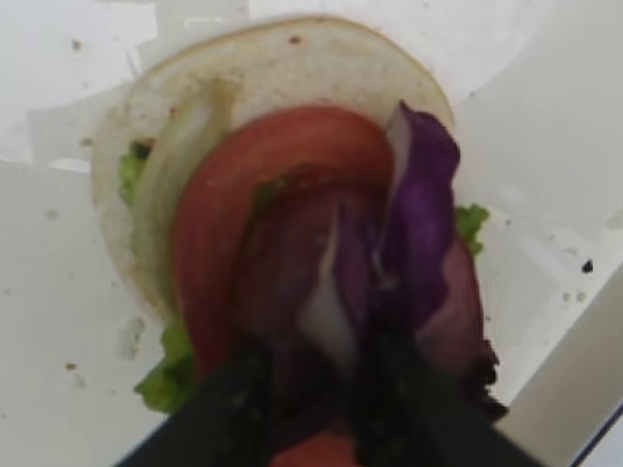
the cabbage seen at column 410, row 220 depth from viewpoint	12.4 cm
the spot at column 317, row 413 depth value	12.3 cm
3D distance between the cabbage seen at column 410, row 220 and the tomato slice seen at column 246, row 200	3.8 cm
